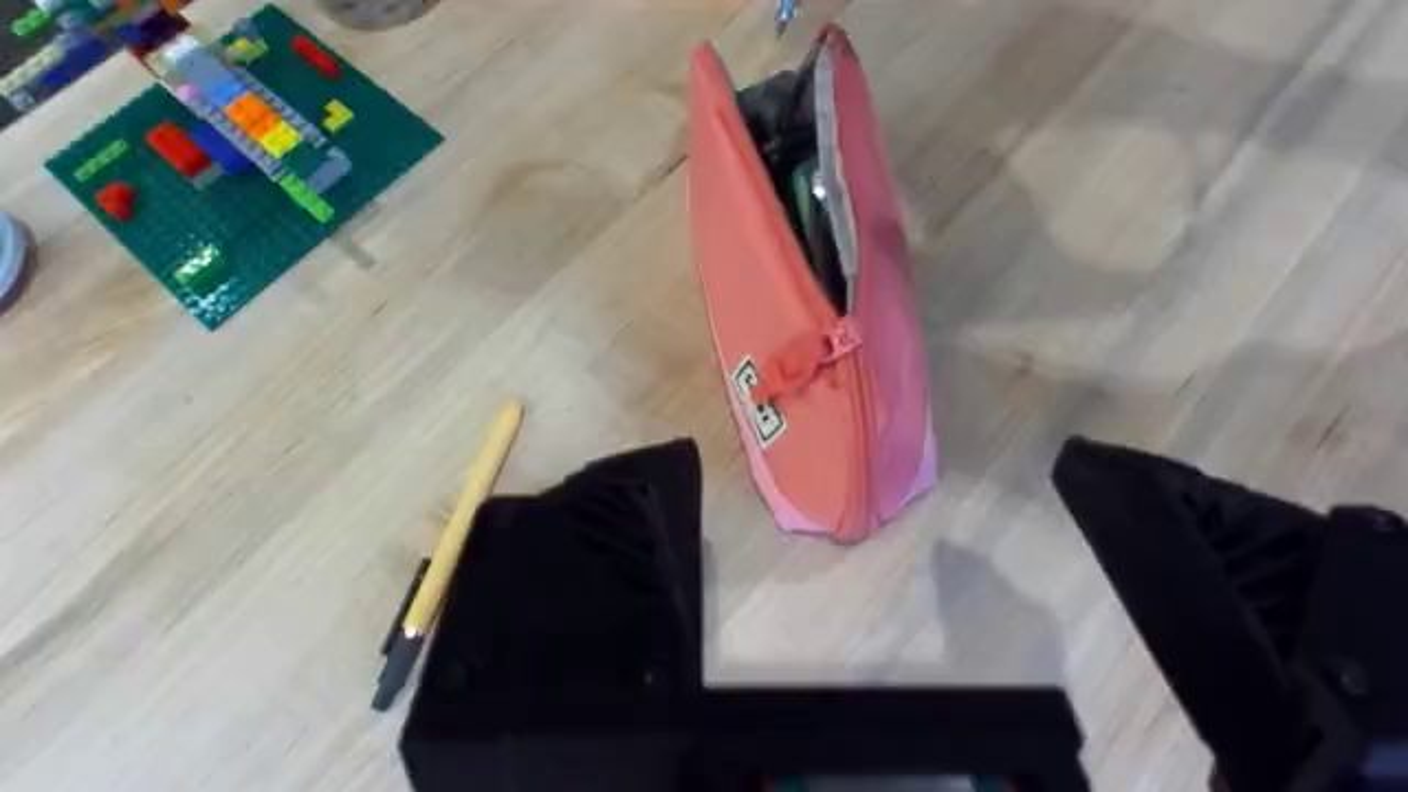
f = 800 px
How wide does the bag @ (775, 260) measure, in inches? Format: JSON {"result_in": 3.4}
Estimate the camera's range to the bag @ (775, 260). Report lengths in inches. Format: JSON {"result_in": 12.3}
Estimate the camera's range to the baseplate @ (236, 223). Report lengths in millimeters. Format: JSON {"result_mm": 429}
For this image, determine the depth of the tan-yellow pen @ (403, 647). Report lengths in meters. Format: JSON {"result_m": 0.341}
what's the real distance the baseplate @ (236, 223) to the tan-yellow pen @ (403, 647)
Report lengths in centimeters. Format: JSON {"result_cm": 25.1}
